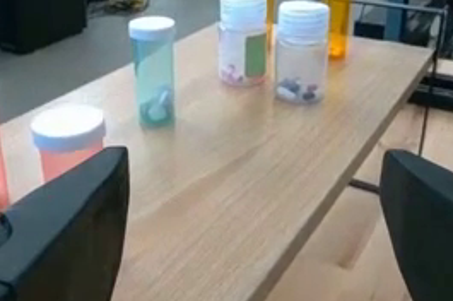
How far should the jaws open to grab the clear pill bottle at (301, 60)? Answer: 3.2 centimetres
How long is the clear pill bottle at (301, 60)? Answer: 6.4 centimetres
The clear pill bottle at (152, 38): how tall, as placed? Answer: 6.1 centimetres
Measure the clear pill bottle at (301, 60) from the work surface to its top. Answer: 6.0 centimetres
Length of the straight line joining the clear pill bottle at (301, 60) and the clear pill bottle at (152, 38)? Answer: 10.0 centimetres
